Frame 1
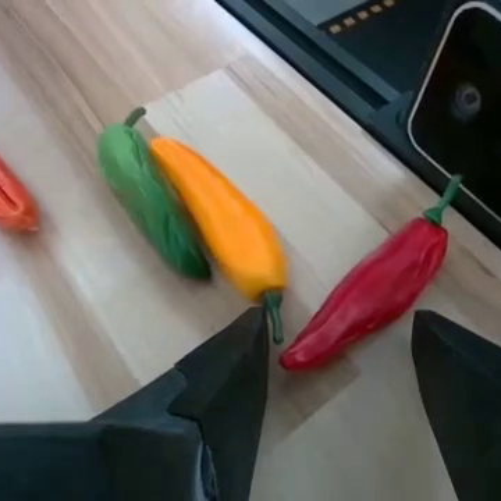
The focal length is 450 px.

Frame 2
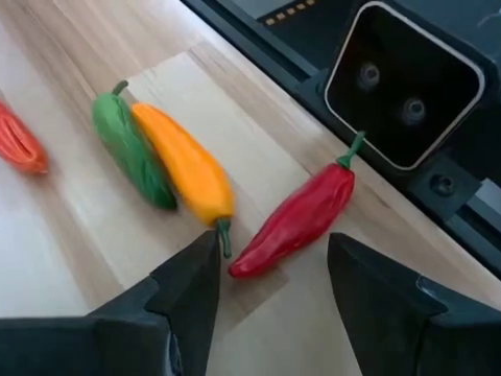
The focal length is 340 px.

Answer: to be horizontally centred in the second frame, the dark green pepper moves right.
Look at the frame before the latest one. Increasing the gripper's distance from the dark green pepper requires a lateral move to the right.
